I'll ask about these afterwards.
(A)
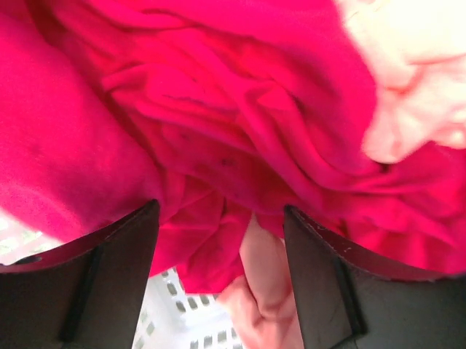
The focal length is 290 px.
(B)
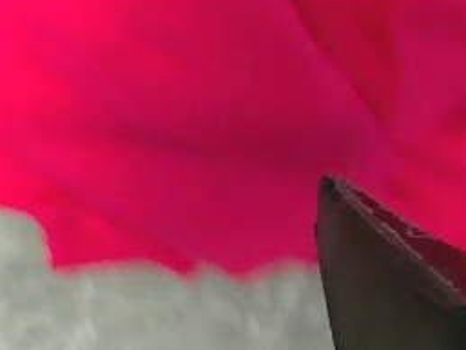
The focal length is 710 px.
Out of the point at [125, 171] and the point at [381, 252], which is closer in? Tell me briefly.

The nearer one is the point at [381, 252].

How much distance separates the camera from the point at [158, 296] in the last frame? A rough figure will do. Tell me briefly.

283 millimetres from the camera.

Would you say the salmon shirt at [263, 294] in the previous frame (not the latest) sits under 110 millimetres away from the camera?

no

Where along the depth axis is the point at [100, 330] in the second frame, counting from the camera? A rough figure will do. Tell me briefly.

I'd say 282 millimetres.

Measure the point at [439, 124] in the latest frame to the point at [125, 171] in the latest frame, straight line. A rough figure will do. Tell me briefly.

Looks like 120 millimetres.

